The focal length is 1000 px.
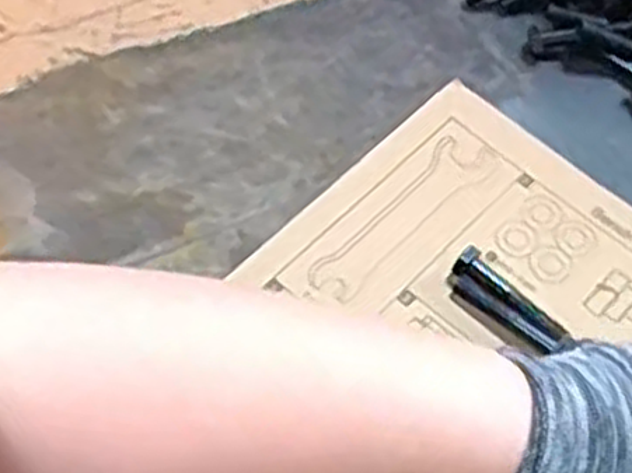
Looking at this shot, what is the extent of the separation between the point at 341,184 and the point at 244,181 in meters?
0.050

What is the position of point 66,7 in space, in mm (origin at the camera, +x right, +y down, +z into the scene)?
(-138, -127, 563)

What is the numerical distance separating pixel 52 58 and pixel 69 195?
0.319 ft

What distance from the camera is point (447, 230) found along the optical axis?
0.476m

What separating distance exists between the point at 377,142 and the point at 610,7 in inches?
6.12

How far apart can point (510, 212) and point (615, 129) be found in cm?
9.0

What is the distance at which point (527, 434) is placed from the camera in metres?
0.311

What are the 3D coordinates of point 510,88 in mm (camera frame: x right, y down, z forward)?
(106, -80, 538)

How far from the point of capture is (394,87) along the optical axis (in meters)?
0.533

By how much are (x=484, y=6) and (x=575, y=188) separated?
0.447ft

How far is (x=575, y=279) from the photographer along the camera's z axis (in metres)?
0.463

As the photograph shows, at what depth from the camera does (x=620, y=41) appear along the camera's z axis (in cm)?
53.6

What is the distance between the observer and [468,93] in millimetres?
518

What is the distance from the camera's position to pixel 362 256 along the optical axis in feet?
1.527

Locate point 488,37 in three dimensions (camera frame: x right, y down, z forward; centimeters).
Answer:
(9.7, -11.3, 55.9)

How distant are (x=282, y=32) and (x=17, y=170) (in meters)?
0.162

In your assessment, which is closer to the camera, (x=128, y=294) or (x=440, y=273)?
(x=128, y=294)

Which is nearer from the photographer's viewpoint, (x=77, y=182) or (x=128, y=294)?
(x=128, y=294)

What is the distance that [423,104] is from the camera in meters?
0.515

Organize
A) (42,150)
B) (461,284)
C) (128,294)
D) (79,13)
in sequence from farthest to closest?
(79,13) → (42,150) → (461,284) → (128,294)

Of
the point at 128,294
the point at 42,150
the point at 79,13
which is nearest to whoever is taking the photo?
the point at 128,294

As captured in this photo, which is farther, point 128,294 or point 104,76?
point 104,76

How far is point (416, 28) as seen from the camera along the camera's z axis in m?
0.558
